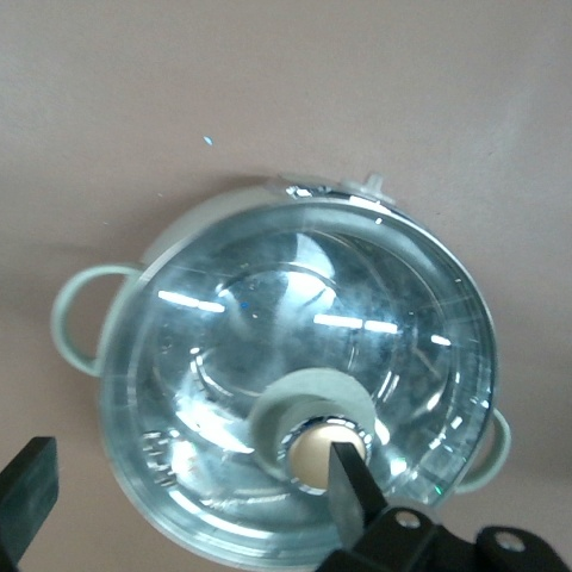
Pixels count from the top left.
L/R offset to the knob at (315, 451) from the tips? No need to be exact. It comes to 54mm to the right.
Project the fingertip-to-knob at (315, 451) vector onto the approach axis: how long is it? No need to be exact. 52mm more.
